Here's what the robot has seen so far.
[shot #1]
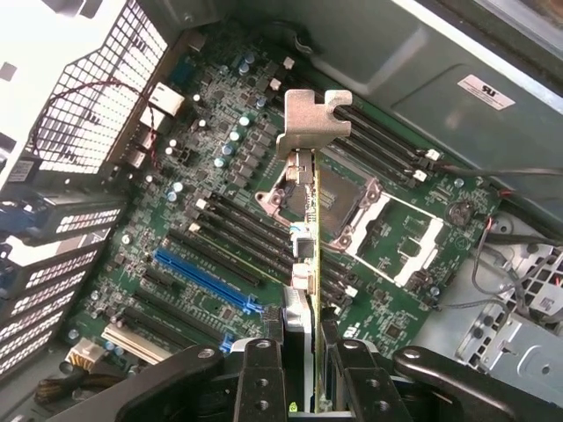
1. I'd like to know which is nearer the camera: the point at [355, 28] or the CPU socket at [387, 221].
point at [355, 28]
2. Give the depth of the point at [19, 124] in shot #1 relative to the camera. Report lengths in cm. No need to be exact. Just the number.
15
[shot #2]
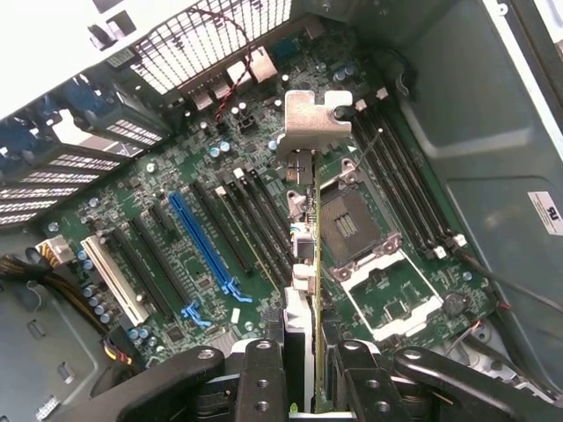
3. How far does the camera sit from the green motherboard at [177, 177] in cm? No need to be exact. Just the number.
30
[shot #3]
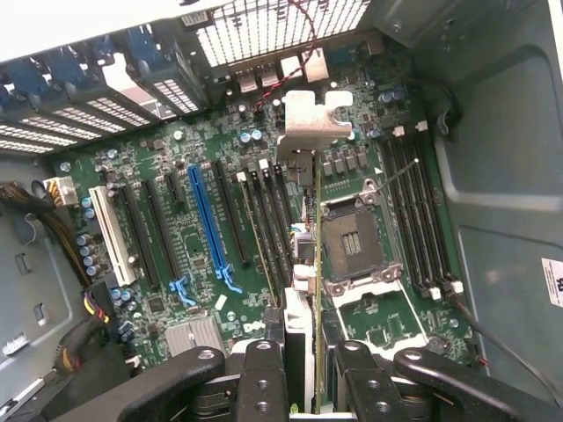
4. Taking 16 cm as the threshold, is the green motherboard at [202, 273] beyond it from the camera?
yes
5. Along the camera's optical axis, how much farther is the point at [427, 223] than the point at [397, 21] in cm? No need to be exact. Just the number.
8
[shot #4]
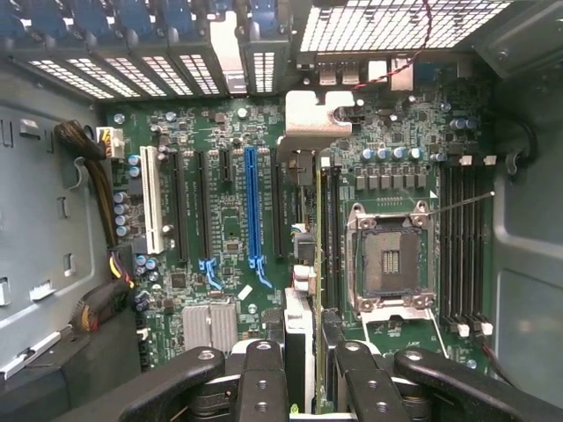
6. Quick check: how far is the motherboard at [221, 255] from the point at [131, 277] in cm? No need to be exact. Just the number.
7
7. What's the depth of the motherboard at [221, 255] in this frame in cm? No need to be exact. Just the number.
29
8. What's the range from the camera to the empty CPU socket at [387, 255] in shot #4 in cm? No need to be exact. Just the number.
30
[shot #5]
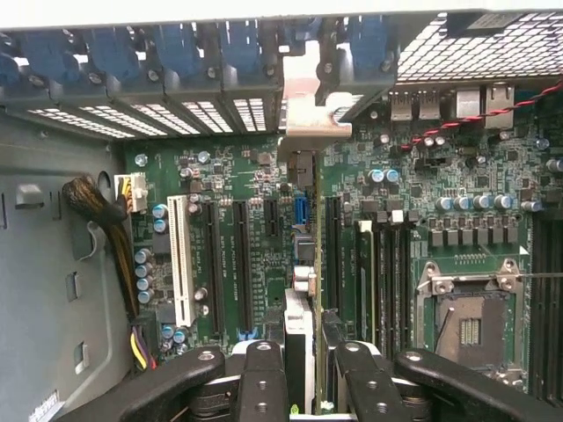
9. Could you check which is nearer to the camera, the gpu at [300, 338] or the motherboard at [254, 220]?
gpu
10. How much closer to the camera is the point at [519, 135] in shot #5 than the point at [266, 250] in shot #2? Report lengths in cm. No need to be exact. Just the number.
7
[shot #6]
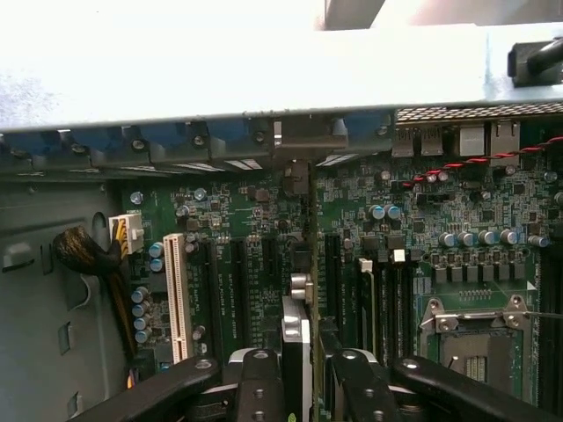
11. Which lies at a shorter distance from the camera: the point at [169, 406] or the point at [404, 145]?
point at [169, 406]
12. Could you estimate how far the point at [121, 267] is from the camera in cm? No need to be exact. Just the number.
22
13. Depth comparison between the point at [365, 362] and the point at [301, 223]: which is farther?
point at [301, 223]
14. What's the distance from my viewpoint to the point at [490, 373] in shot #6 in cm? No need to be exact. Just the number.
23
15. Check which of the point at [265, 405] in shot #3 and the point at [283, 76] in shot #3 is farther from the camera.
point at [283, 76] in shot #3
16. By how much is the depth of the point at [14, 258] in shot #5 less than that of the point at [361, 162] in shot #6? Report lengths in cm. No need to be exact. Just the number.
8
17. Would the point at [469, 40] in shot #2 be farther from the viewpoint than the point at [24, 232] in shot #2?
no
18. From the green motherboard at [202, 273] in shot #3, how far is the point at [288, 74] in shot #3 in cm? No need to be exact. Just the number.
18
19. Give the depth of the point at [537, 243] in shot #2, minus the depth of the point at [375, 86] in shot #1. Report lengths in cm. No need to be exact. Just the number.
-4
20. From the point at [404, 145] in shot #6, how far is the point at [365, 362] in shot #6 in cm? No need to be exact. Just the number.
14
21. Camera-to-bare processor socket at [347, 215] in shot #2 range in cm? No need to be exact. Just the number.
31
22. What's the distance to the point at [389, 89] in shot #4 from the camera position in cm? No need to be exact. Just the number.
26
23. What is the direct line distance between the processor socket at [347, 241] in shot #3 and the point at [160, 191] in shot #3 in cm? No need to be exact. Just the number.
17
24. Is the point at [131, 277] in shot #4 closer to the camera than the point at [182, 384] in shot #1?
no
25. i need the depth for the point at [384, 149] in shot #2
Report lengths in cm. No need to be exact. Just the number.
30
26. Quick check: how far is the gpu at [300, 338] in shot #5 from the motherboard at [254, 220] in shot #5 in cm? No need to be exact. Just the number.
12
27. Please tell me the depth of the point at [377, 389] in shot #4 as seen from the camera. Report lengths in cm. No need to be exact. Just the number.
8
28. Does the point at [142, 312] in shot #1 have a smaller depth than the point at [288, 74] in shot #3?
no
